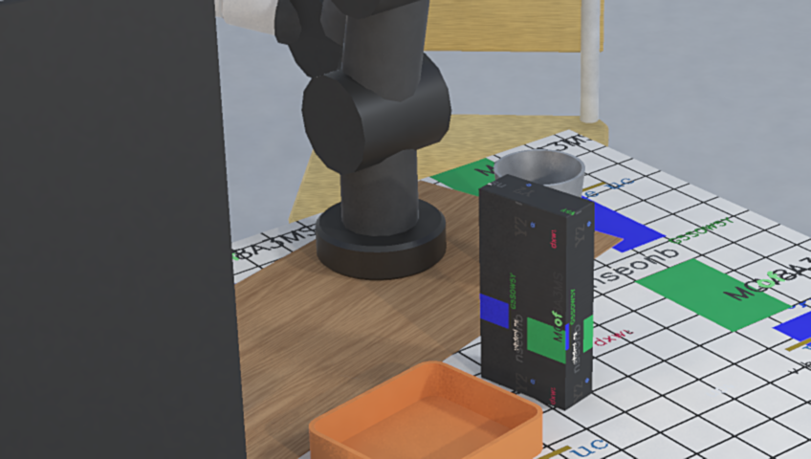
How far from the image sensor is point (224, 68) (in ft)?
15.34

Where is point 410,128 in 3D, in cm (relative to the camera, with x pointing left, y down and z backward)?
(-0.5, -9.1, -186.1)

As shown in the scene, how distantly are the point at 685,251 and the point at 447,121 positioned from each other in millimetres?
259

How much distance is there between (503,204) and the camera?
64.89 inches

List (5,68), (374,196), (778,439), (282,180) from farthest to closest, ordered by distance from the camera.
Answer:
(282,180)
(374,196)
(778,439)
(5,68)

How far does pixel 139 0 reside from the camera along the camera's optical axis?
128.1cm

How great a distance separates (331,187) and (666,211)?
3.291 ft

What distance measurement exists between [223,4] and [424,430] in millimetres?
652

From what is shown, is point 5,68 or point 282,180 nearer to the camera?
point 5,68

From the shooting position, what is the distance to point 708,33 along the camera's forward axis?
4792 mm

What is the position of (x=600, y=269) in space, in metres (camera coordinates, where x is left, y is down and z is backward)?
(-0.180, 0.037, -1.913)

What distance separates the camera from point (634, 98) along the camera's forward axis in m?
4.45

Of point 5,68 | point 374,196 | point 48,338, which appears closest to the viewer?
point 5,68

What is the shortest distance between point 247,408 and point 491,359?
0.676ft

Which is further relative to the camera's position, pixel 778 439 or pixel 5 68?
pixel 778 439

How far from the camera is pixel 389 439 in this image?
1646mm

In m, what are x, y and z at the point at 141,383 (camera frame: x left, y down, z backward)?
(0.177, 0.103, -1.385)

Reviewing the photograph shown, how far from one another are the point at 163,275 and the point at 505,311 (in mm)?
407

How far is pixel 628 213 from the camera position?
6.625 feet

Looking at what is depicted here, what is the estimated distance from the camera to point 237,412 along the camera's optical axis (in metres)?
1.44

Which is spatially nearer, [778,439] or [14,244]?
[14,244]

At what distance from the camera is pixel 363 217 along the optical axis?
1901mm

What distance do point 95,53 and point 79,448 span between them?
0.28m
